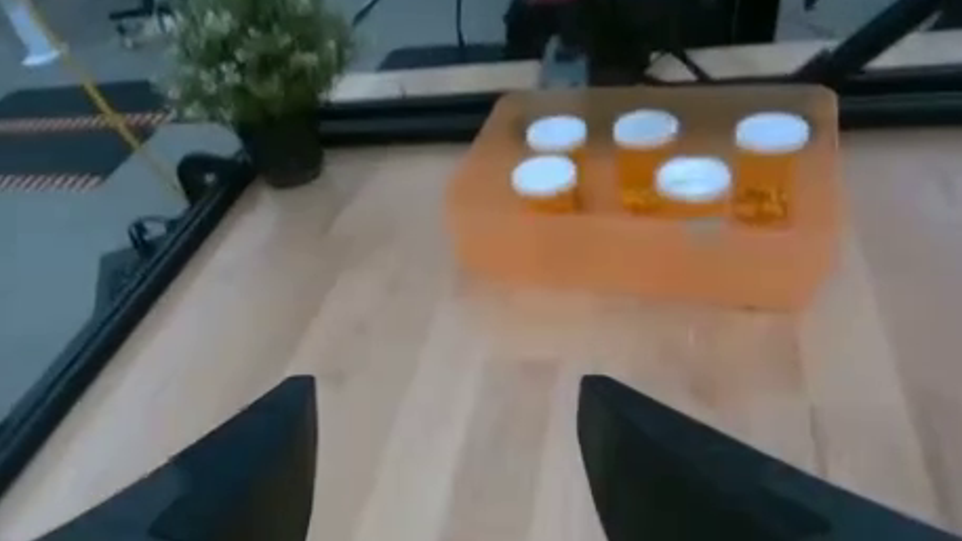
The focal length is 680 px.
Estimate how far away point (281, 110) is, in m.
0.602
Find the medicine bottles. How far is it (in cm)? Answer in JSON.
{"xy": [655, 146], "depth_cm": 49.3}
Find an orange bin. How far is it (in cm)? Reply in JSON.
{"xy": [634, 241], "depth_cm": 43.4}
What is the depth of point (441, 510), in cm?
37.8
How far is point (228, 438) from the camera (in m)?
0.083
